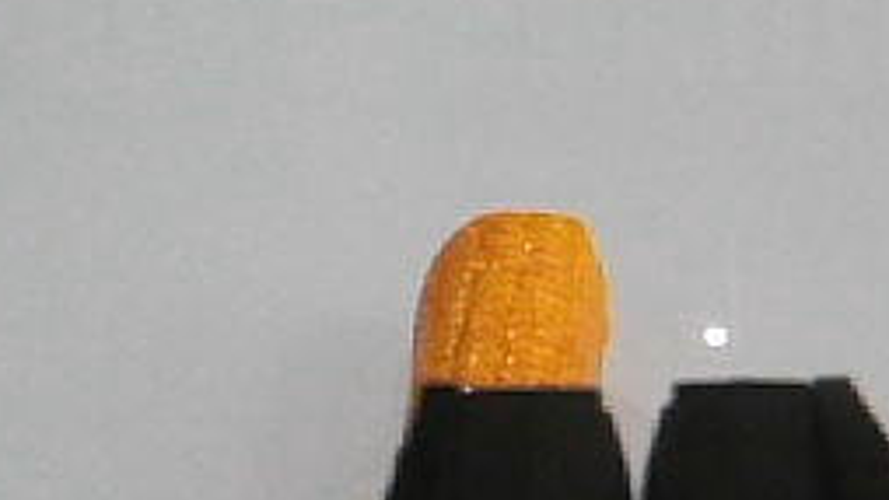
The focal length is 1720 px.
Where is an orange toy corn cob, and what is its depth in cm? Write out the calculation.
Position in the image: (516, 302)
Opposite edges: (421, 300), (610, 300)
Size in pixels = 610 - 421 = 189 px
Real size ≈ 4.3 cm
Distance from the camera = focal length * real size / size in pixels = 1720 * 4.3 / 189 = 39.1 cm
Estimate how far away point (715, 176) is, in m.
0.510
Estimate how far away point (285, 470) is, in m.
0.395
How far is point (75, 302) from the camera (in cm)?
45.6
